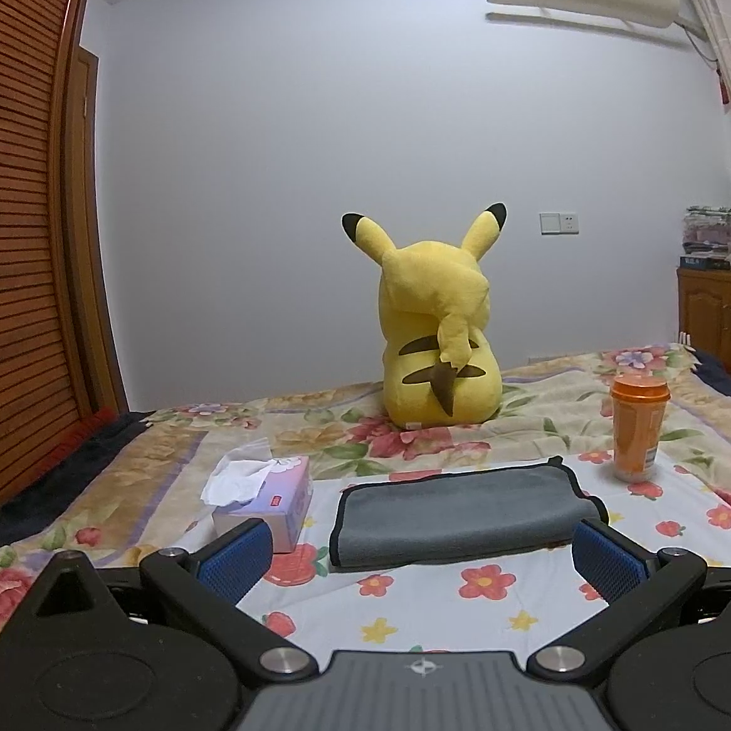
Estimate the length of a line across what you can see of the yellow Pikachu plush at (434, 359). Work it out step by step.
True size ≈ 35.0 cm
Edges: (426, 241), (439, 425)
Size in pixels = √((439 - 426)² + (425 - 241)²) = 184 px
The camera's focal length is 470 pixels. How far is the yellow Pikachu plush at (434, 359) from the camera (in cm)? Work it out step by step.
Depth = focal length · true size / size in pixels = 470 · 35.0 / 184 = 89.4 cm
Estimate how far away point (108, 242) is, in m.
1.587
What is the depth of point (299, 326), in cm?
180.4
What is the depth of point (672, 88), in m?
1.566
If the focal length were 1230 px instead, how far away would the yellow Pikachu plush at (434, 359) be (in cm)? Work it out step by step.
Depth = focal length · true size / size in pixels = 1230 · 35.0 / 184 = 234.0 cm
